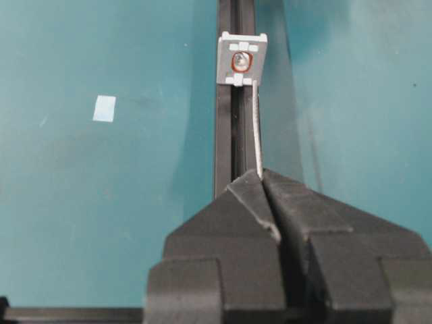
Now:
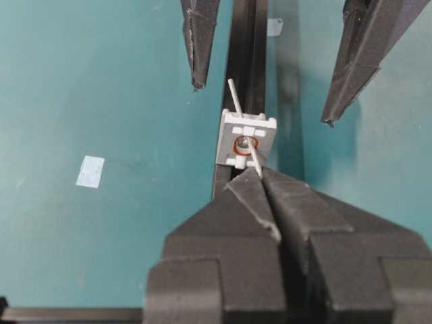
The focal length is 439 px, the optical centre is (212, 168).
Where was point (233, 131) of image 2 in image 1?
[230, 48]
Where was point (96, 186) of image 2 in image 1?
[110, 120]
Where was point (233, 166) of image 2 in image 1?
[232, 84]
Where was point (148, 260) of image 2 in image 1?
[163, 178]
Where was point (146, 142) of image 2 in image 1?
[152, 80]
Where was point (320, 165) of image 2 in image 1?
[310, 90]
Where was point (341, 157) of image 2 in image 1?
[329, 83]
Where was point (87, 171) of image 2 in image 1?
[101, 108]
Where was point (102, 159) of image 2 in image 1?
[114, 97]
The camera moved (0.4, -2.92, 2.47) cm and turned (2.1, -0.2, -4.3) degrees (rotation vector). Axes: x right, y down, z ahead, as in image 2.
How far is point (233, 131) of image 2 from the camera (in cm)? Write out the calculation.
Same point in image 1: (230, 48)
Lens distortion: small
Corrected for the turn = (230, 48) rotated by (-2.1, 0.2, 4.3) degrees = (240, 67)
Disparity in y = 67 − 131 = -64 px
Pixels from centre = 67 − 168 = -101 px
Depth = (focal length × move down − pixels from centre × move ahead) / disparity = (439 × (-2.92) − (-101) × 2.47) / (-64) = (-1281.88 − (-249.47)) / (-64) = -1032.41 / (-64) = 16.1 cm
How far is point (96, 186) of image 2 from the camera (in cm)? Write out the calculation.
Same point in image 1: (110, 120)
Lens distortion: small
Corrected for the turn = (110, 120) rotated by (-2.1, 0.2, 4.3) degrees = (115, 129)
Disparity in y = 129 − 186 = -57 px
Pixels from centre = 129 − 168 = -39 px
Depth = (focal length × move down − pixels from centre × move ahead) / disparity = (439 × (-2.92) − (-39) × 2.47) / (-57) = (-1281.88 − (-96.33)) / (-57) = -1185.55 / (-57) = 20.8 cm
